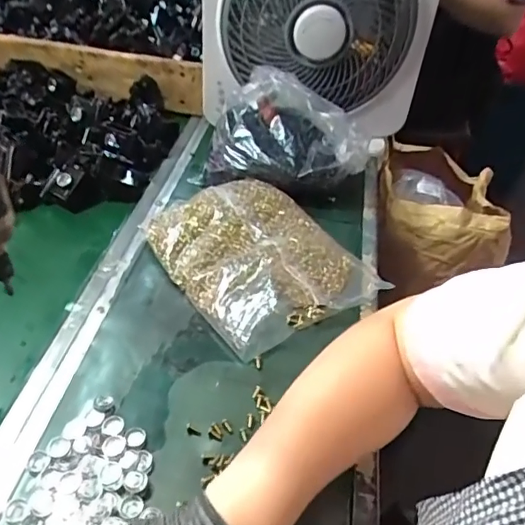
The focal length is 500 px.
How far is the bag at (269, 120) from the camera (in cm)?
69.1
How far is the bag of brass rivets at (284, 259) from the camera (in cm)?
59.5
